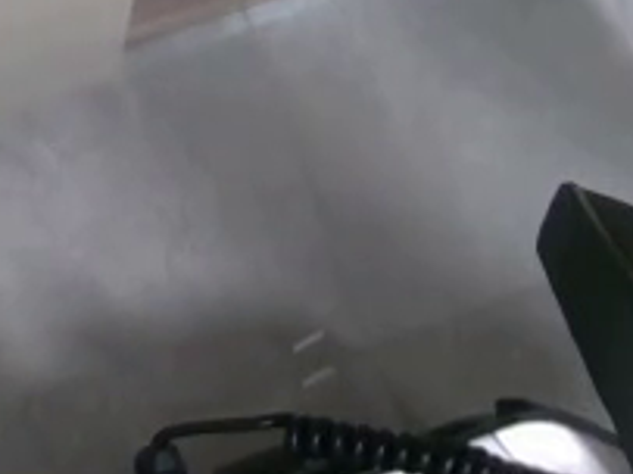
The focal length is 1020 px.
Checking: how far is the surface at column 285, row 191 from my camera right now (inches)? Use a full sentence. The estimated depth of the surface at column 285, row 191 from the camera is 29.0 in.
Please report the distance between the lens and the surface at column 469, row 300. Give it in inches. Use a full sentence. The depth of the surface at column 469, row 300 is 30.0 in.
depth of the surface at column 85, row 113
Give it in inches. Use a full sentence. In this image, the depth of the surface at column 85, row 113 is roughly 27.8 in.
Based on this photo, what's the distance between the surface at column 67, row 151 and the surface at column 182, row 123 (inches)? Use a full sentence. The real-world distance between the surface at column 67, row 151 and the surface at column 182, row 123 is approximately 3.3 in.
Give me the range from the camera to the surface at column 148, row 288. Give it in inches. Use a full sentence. The camera is separated from the surface at column 148, row 288 by 27.6 in.
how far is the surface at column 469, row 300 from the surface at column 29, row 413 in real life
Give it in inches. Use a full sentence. Measured in 3D, the distance from the surface at column 29, row 413 to the surface at column 469, row 300 is 12.6 in.
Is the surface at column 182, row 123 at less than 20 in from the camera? No
